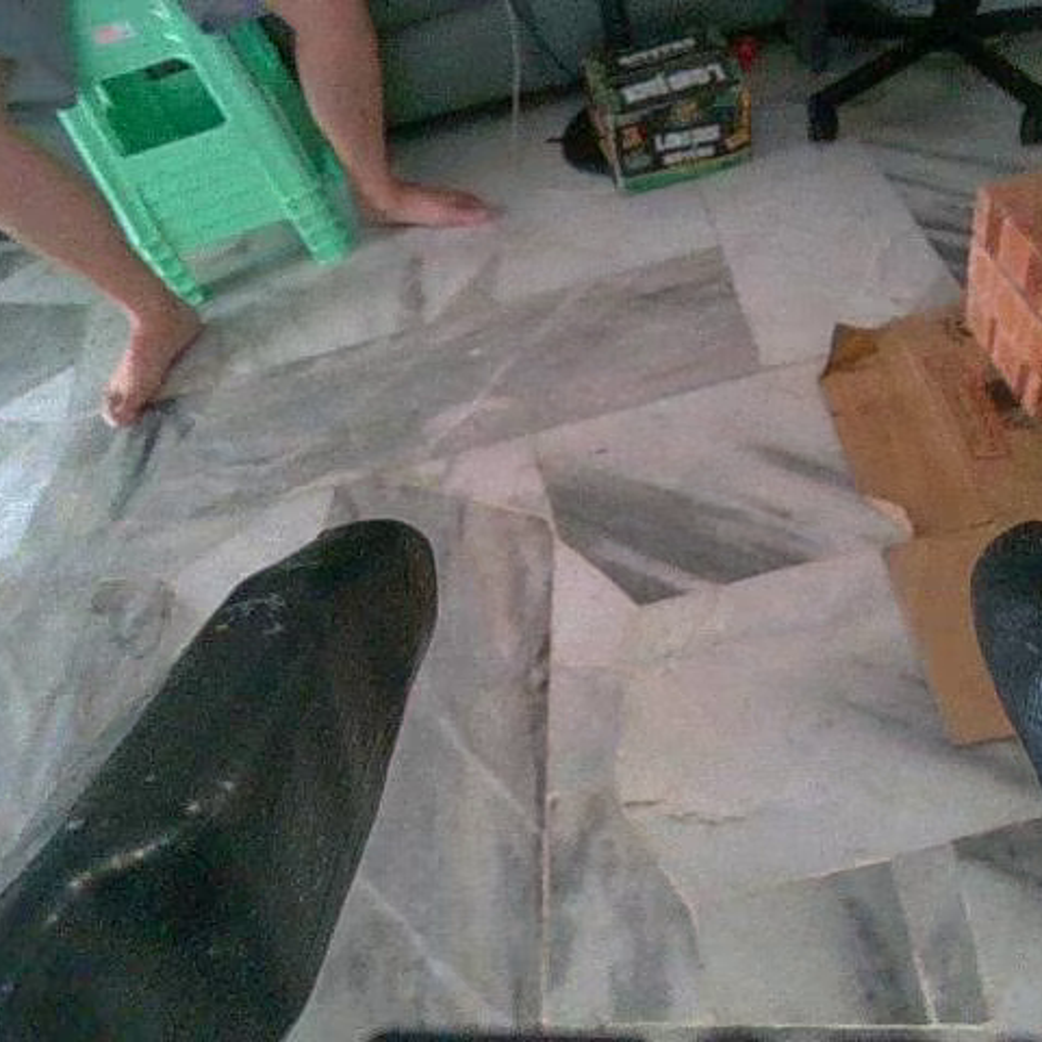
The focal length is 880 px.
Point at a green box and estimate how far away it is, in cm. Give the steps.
Location: (669, 103)
Edges: (654, 46), (687, 176)
Apparent span = sqrt((687 - 654)^2 + (176 - 46)^2) = 134 px
Real span: about 20.9 cm
Distance from the camera = focal length * real span / apparent span = 880 * 20.9 / 134 = 137.3 cm
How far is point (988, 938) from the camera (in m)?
0.694
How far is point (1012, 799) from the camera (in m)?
0.756
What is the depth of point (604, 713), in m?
0.879
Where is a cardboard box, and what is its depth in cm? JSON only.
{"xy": [938, 443], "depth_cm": 99.2}
